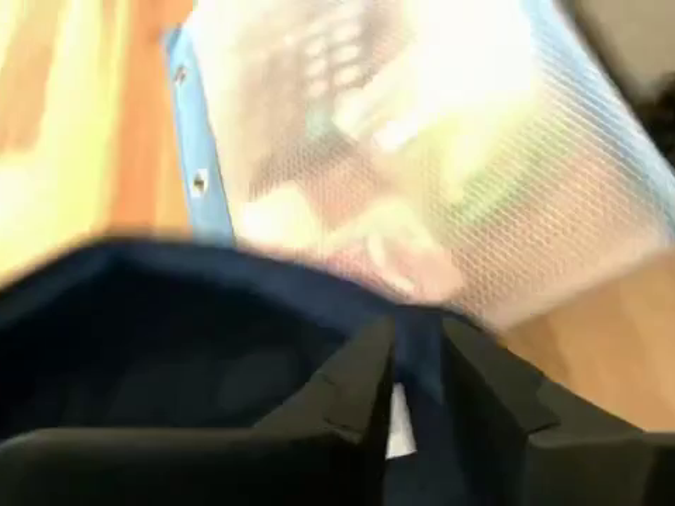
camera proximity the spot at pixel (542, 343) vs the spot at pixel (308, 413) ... spot at pixel (308, 413)
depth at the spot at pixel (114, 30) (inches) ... 15
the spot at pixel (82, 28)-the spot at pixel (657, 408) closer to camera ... spot at pixel (657, 408)
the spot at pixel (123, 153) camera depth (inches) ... 13
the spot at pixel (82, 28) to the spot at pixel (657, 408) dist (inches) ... 19
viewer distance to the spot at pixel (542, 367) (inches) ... 9
